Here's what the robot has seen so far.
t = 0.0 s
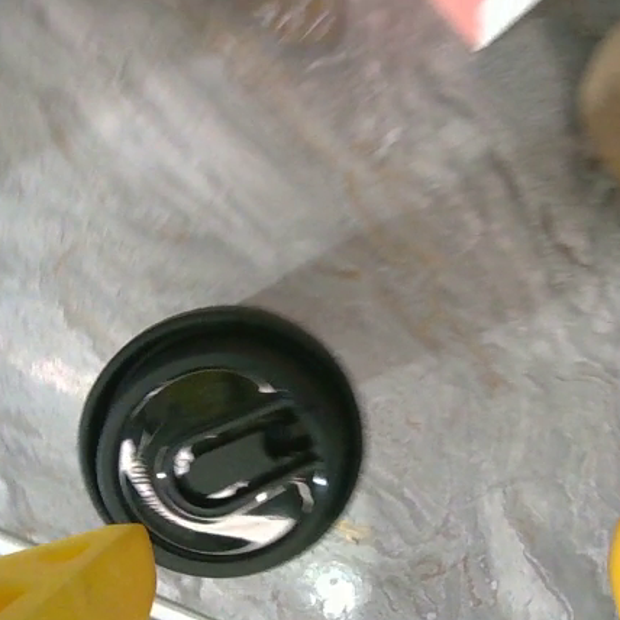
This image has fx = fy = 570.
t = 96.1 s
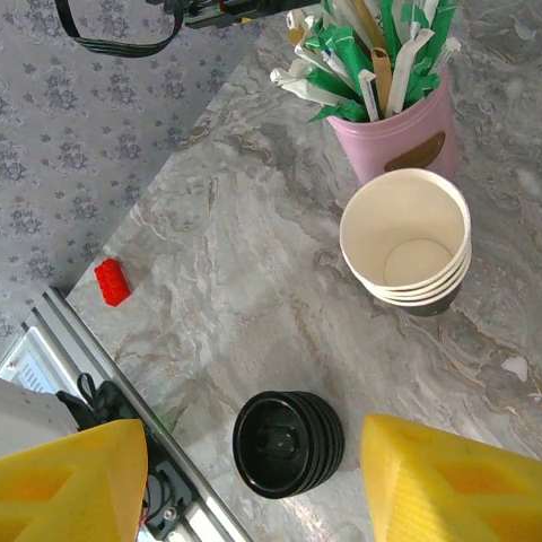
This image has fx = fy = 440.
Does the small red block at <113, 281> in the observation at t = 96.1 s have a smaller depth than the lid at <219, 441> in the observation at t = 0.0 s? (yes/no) No
